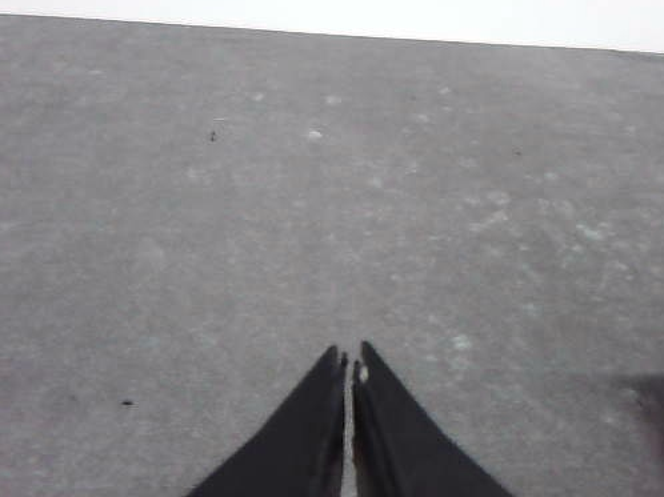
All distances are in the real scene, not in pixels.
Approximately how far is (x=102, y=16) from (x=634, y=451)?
663mm

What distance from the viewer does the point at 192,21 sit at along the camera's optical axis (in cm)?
68.0

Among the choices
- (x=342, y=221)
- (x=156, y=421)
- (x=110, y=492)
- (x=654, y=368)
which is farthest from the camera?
(x=342, y=221)

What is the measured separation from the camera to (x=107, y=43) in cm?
61.8

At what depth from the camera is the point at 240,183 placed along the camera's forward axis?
0.41m

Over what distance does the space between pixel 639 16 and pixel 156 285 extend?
0.66m

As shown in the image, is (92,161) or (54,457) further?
(92,161)

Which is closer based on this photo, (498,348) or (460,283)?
(498,348)

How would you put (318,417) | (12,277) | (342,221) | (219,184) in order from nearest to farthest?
(318,417)
(12,277)
(342,221)
(219,184)

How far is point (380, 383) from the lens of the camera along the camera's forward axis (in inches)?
4.30

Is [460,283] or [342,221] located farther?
[342,221]

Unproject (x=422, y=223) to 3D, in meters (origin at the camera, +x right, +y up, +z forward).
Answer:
(0.057, 0.016, 0.383)

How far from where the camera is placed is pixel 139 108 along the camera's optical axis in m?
0.49

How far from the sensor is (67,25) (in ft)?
2.15

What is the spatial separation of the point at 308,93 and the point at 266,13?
0.620 feet

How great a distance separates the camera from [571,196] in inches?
16.70

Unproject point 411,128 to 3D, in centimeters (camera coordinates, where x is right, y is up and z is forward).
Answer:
(6.6, 10.1, 50.1)

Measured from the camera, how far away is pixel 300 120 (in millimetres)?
498

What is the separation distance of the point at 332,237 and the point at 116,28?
0.45 meters

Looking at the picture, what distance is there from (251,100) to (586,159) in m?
0.28

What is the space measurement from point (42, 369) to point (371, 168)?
0.26 metres

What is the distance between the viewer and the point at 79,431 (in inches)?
9.65

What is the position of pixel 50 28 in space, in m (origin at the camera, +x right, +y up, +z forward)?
(-0.298, 0.234, 0.643)
